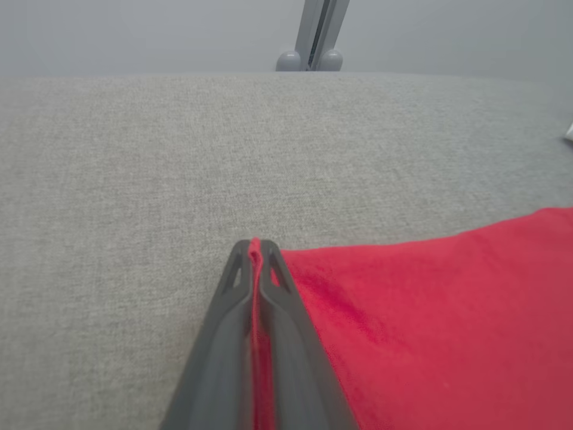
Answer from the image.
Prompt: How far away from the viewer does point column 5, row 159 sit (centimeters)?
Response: 13.2 centimetres

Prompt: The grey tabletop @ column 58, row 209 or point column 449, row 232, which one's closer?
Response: The grey tabletop @ column 58, row 209

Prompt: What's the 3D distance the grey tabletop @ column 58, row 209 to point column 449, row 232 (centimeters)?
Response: 18.1 centimetres

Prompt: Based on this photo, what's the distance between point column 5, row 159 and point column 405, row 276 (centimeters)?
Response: 19.7 centimetres

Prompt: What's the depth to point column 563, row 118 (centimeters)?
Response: 25.6 centimetres

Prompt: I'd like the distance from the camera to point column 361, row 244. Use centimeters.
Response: 13.6 centimetres

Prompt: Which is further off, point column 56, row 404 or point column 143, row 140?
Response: Point column 143, row 140

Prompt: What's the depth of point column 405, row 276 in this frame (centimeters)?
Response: 12.5 centimetres

